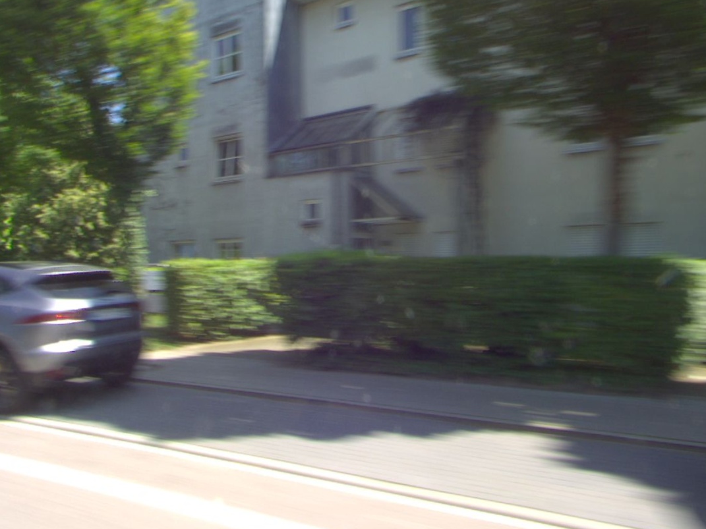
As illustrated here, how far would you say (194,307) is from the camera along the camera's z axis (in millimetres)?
11806

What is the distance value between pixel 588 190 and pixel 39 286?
11.0 meters

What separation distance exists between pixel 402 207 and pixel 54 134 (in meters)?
7.97

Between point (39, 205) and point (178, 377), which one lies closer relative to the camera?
point (178, 377)

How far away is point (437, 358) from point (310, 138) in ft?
29.9

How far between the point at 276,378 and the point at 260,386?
558mm

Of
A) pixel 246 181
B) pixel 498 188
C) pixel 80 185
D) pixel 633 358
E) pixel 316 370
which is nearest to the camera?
pixel 633 358

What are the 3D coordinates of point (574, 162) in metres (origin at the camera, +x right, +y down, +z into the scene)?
(4.65, -2.07, 14.03)

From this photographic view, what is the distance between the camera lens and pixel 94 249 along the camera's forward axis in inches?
1238

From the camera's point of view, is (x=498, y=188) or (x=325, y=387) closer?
(x=325, y=387)

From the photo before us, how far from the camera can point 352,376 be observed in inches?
342

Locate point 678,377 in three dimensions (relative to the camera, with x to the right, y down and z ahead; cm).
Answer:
(398, 134, 819)

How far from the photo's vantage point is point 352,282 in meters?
9.14

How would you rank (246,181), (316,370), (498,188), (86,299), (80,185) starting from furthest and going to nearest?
(80,185) > (246,181) > (498,188) > (316,370) > (86,299)

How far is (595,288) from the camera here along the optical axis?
766 cm

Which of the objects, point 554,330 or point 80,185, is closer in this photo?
point 554,330

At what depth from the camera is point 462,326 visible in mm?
8330

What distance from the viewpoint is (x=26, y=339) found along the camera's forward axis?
6692 millimetres

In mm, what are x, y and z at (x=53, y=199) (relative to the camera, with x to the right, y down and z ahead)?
(-14513, -3030, 30554)

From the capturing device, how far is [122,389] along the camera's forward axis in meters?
8.08

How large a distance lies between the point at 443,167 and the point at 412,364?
26.0 feet

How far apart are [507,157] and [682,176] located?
356cm

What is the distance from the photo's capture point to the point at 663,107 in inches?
322
